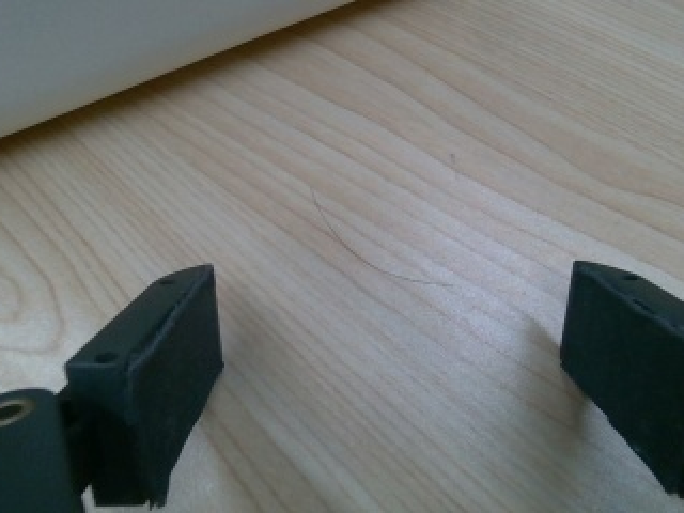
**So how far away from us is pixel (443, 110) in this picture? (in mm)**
147 mm.

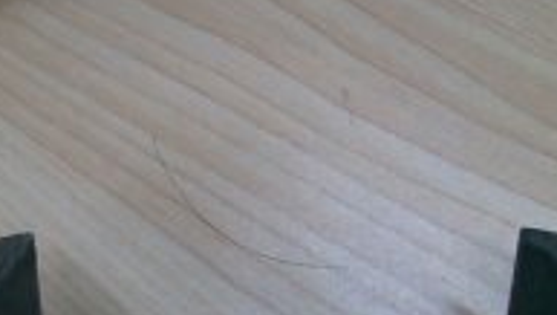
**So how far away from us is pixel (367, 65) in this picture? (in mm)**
148 mm.

